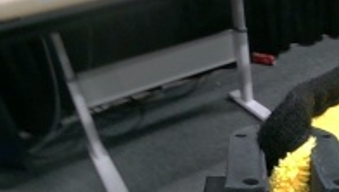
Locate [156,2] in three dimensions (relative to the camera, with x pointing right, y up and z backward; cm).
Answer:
(-2.5, 22.3, -96.0)

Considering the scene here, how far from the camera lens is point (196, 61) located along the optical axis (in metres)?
1.70

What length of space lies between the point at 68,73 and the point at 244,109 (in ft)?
2.64

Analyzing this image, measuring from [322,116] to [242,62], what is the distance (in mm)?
1646

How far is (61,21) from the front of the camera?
2.944 ft

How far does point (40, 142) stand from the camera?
72.00 inches

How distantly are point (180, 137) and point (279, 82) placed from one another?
674 mm

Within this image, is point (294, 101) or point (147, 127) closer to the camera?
point (294, 101)

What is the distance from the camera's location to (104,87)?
5.211 ft

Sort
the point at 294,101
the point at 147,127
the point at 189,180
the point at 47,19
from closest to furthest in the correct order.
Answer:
the point at 294,101, the point at 47,19, the point at 189,180, the point at 147,127

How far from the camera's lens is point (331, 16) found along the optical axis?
2.40m

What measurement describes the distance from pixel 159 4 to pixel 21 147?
78.4 centimetres

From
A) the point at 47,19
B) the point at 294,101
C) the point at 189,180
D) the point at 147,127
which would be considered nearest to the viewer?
the point at 294,101

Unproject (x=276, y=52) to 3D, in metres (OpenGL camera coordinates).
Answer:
(0.660, 0.270, -2.290)

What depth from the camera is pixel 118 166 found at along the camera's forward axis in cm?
160.4

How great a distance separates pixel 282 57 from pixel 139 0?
152.3 cm

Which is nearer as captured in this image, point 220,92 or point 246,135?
point 246,135

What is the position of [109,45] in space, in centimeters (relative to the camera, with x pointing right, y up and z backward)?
(-25.9, 22.3, -183.5)

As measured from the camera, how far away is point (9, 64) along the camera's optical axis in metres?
1.73

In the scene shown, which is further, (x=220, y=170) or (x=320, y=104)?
(x=220, y=170)

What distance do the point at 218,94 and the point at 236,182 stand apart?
1923 mm

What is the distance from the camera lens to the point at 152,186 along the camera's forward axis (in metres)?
1.46

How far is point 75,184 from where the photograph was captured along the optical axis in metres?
1.56
